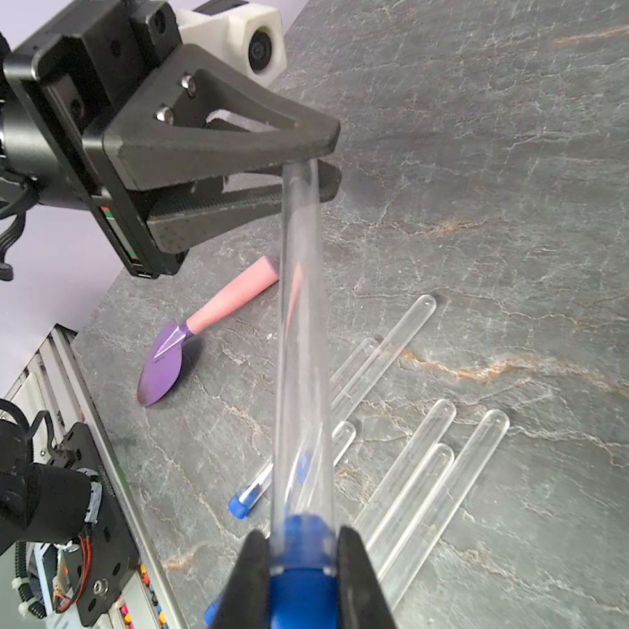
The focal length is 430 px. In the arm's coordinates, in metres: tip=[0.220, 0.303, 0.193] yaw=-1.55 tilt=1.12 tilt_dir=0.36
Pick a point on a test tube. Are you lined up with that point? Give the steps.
Test tube: at (303, 473)
Where the gripper would land if lowered straight down: (493, 584)
Offset right in the image ≈ 0.007 m (measured in the arm's xy plane; from this camera angle, the point appears left of the landing spot)
Offset up in the image ≈ 0.015 m
Image right, in the arm's axes = (cos(yaw), sin(yaw)) = (cos(-1.55), sin(-1.55)) = (0.021, -1.000)
Image up, in the arm's axes = (-sin(yaw), cos(yaw)) = (1.000, 0.021)
Move = offset right × image right + offset up × image up = 0.007 × (0.021, -1.000) + 0.015 × (1.000, 0.021) = (0.015, -0.007) m
New position = tip + move = (0.220, 0.303) + (0.015, -0.007) = (0.235, 0.296) m
Distance to move = √(0.015² + (-0.007)²) = 0.017 m
Lined up (within 0.02 m)? 0.017 < 0.02, so yes
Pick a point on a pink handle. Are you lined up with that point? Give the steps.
Pink handle: at (261, 273)
Where the gripper would land if lowered straight down: (493, 584)
Offset right in the image ≈ -0.151 m
Offset up in the image ≈ 0.233 m
Image right, in the arm's axes = (cos(yaw), sin(yaw)) = (cos(-1.55), sin(-1.55)) = (0.021, -1.000)
Image up, in the arm's axes = (-sin(yaw), cos(yaw)) = (1.000, 0.021)
Move = offset right × image right + offset up × image up = -0.151 × (0.021, -1.000) + 0.233 × (1.000, 0.021) = (0.230, 0.156) m
New position = tip + move = (0.220, 0.303) + (0.230, 0.156) = (0.450, 0.459) m
Distance to move = √(0.230² + 0.156²) = 0.278 m
Lined up (within 0.02 m)? 0.278 ≥ 0.02, so no
